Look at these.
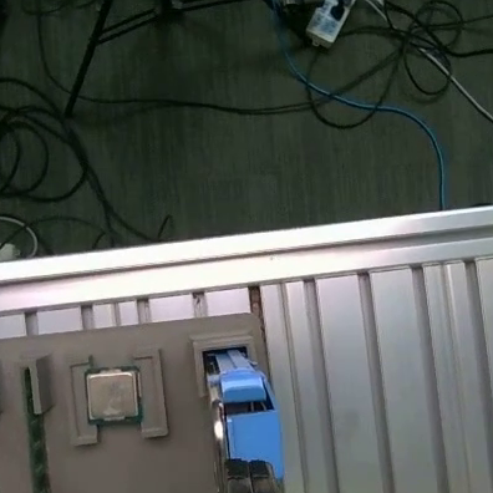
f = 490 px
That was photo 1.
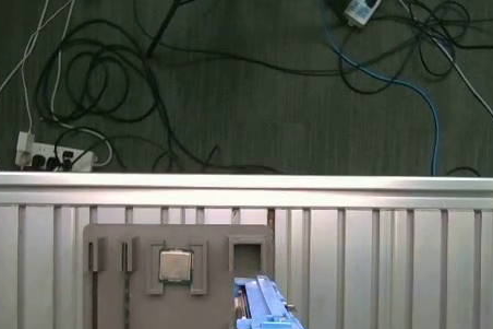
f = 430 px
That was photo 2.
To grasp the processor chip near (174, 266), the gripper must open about 34 millimetres.
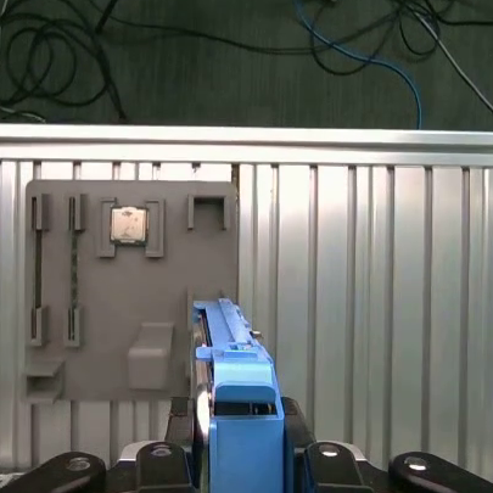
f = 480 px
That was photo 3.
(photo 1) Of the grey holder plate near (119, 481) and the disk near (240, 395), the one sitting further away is the grey holder plate.
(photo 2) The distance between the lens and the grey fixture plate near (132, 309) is 475 millimetres.
